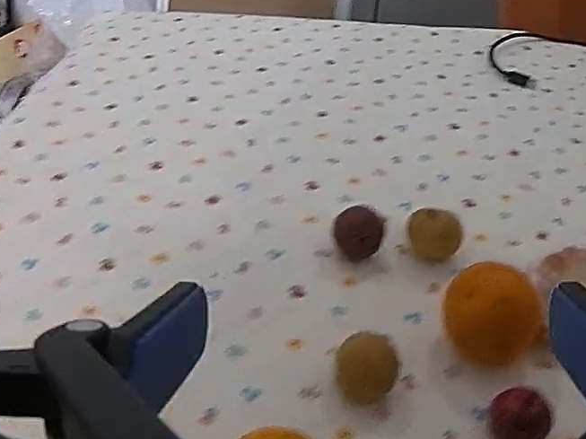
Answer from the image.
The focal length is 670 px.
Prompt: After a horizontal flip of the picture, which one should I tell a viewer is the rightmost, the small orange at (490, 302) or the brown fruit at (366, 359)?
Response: the brown fruit

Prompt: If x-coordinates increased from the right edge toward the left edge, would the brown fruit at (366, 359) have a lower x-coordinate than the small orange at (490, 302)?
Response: no

